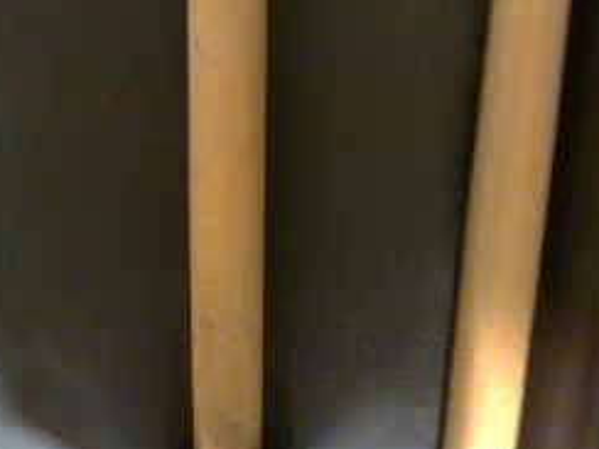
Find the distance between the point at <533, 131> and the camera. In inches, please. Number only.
3
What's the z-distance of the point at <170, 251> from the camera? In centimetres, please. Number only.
9
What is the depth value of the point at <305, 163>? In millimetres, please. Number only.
87
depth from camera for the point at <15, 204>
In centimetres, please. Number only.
8
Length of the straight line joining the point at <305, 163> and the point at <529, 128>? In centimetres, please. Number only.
2
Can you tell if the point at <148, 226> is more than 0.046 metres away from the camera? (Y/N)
Y
